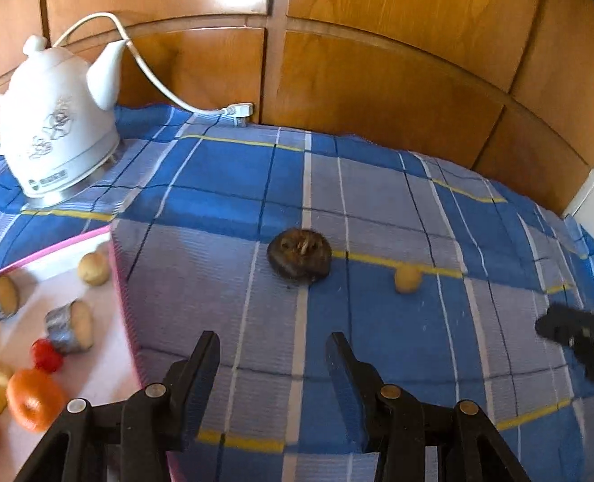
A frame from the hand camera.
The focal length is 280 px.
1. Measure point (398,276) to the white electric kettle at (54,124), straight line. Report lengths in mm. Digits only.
354
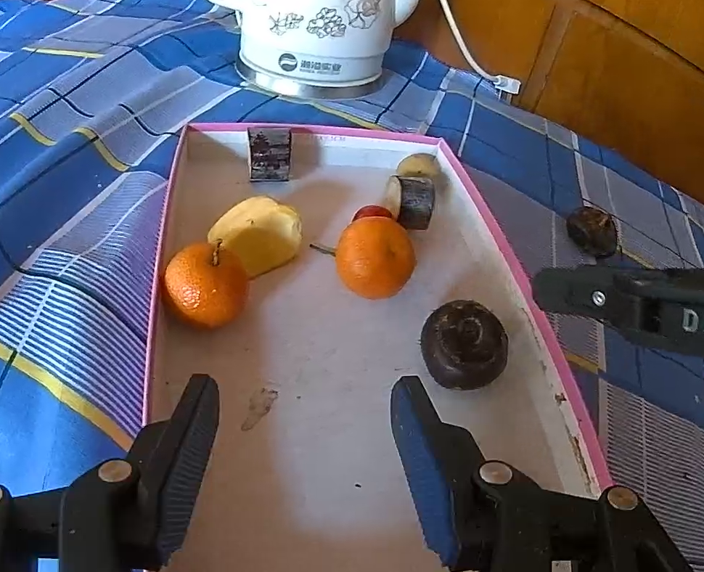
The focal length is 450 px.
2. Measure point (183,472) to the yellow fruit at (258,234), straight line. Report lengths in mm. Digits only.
160
